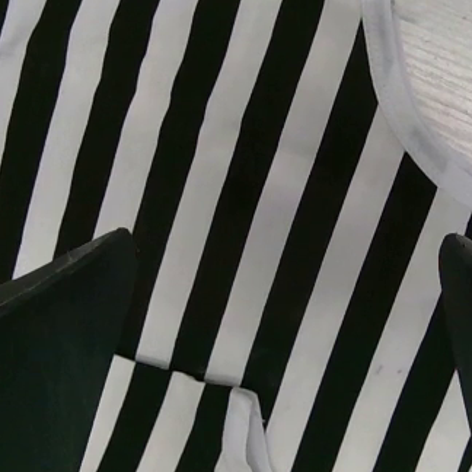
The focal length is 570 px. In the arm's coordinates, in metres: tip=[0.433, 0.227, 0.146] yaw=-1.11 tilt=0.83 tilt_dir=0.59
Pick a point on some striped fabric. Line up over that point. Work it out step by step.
Striped fabric: pixel (57, 83)
Going straight down, the gripper lands at: (332, 200)
Offset right in the image: about -0.138 m
Offset up in the image: about 0.056 m
Image right, in the arm's axes = (cos(yaw), sin(yaw)) = (cos(-1.11), sin(-1.11)) = (0.445, -0.896)
Image up, in the arm's axes = (-sin(yaw), cos(yaw)) = (0.896, 0.445)
Move = offset right * image right + offset up * image up = -0.138 * (0.445, -0.896) + 0.056 * (0.896, 0.445) = (-0.011, 0.149) m
New position = tip + move = (0.433, 0.227) + (-0.011, 0.149) = (0.422, 0.376) m
Distance to move = sqrt((-0.011)^2 + 0.149^2) = 0.149 m
Lined up already (within 0.02 m)? 0.149 >= 0.02, so no
